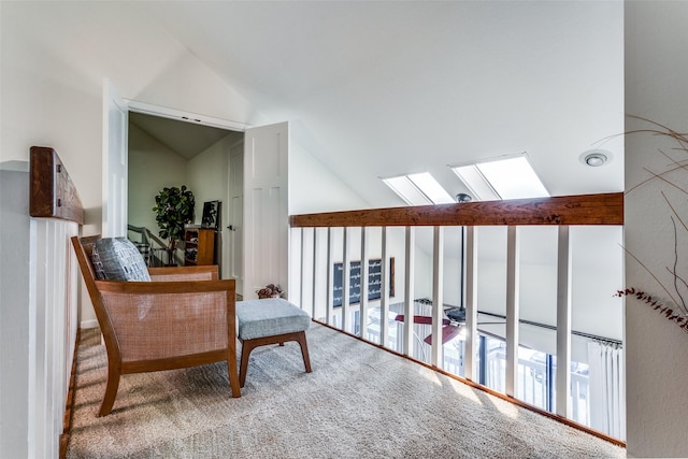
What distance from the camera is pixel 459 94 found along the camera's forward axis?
2.38 metres

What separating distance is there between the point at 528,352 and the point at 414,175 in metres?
2.92

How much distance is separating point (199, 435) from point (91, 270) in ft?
2.70

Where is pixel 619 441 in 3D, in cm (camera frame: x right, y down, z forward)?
(100, 77, 118)

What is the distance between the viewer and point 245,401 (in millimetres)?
1479

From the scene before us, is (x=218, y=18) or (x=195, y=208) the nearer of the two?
(x=218, y=18)

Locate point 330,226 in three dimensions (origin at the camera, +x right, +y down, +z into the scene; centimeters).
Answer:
(-10, -3, 254)

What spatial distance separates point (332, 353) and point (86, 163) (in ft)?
8.07

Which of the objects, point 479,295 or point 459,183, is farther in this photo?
point 479,295

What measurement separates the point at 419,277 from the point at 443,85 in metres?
3.57

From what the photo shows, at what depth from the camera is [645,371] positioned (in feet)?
3.30

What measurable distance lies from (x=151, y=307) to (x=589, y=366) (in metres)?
4.50

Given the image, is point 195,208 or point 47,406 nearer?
point 47,406

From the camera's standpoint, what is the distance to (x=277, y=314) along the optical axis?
1751 millimetres

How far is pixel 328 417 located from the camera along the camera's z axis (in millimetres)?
1350

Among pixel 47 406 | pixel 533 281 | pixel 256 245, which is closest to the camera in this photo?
pixel 47 406

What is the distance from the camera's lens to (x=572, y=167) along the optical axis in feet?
8.41

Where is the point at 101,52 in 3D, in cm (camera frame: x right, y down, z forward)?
(-198, -145, 267)

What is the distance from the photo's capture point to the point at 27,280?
0.57m

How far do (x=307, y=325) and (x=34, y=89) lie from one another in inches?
106

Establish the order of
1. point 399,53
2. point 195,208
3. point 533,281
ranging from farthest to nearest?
point 195,208 → point 533,281 → point 399,53

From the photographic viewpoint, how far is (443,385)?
1.62 metres

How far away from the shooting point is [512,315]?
150 centimetres
